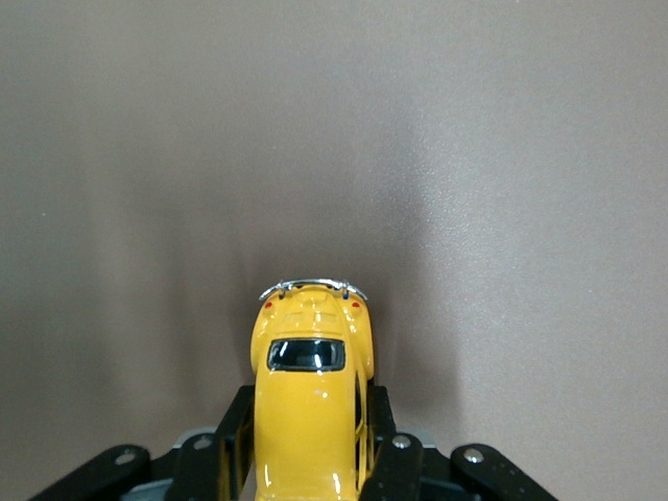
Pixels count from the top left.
Input: Give a pixel on the yellow beetle car, and its distance along the optical axis in cm.
Output: (310, 402), 13.2 cm
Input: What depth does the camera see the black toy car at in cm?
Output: black toy car not found
Input: Tell me how far into the scene the point at (549, 242) sits, measured from the camera. (Unit: cm)
Output: 15.3 cm
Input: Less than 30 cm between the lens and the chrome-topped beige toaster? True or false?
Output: can't see any chrome-topped beige toaster
Input: For this image, determine the depth of the point at (470, 181). (Unit: cm)
Output: 15.4 cm
